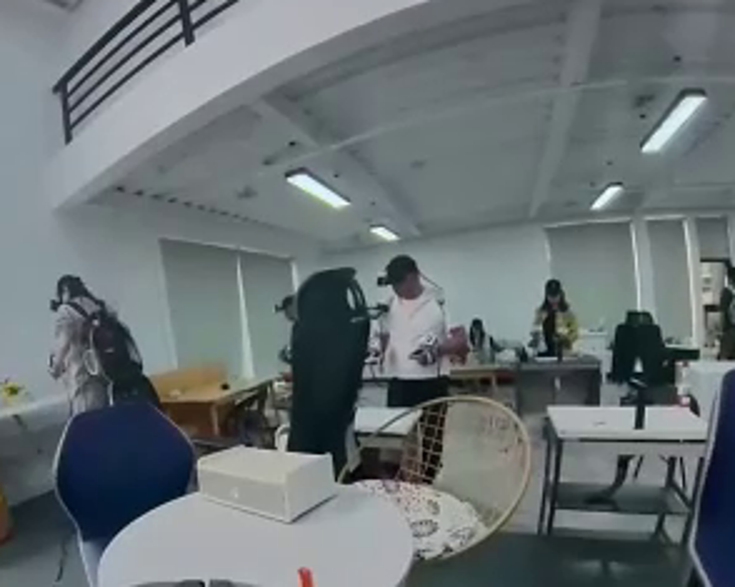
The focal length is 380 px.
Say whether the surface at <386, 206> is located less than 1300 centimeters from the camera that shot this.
Yes.

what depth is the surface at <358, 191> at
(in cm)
About 489.1 centimeters.

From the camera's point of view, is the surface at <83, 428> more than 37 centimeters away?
Yes.

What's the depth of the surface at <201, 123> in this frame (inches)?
I'd estimate 87.8 inches.

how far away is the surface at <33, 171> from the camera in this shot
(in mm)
About 2450 millimeters from the camera.

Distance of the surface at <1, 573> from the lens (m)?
The camera is 0.872 meters from the surface at <1, 573>.

